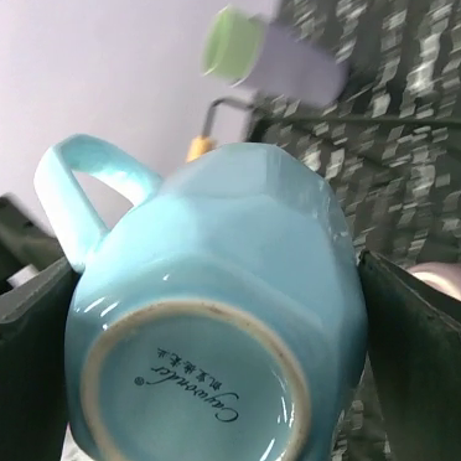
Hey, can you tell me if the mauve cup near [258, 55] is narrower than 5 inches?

yep

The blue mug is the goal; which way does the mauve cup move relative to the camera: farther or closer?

closer

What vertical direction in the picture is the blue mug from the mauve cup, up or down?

down

